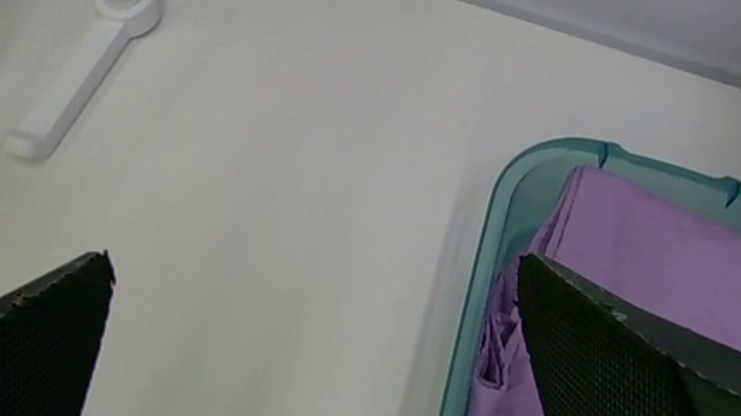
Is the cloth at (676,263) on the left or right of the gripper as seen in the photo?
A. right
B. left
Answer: A. right
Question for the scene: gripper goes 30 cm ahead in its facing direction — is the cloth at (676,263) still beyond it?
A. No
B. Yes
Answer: A. No
